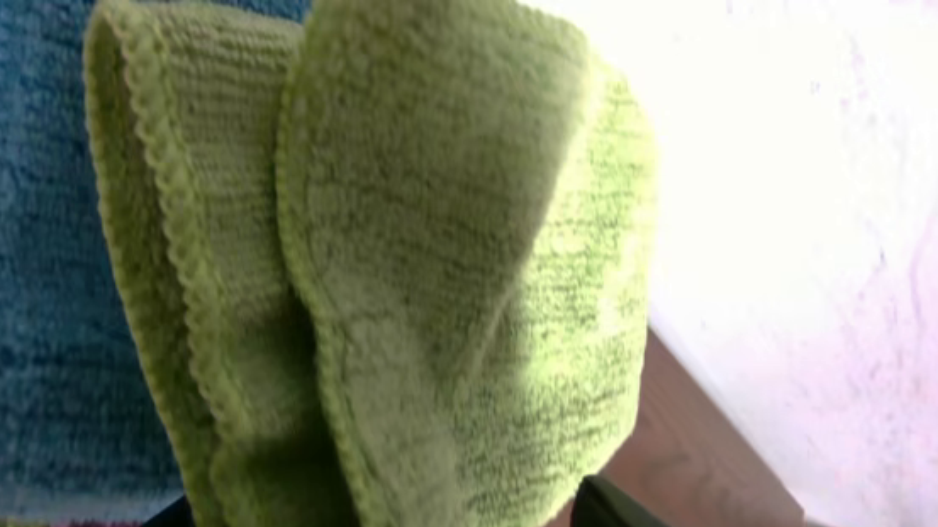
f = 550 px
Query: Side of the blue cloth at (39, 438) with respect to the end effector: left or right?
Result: With respect to the fingers, the blue cloth at (39, 438) is located on the left.
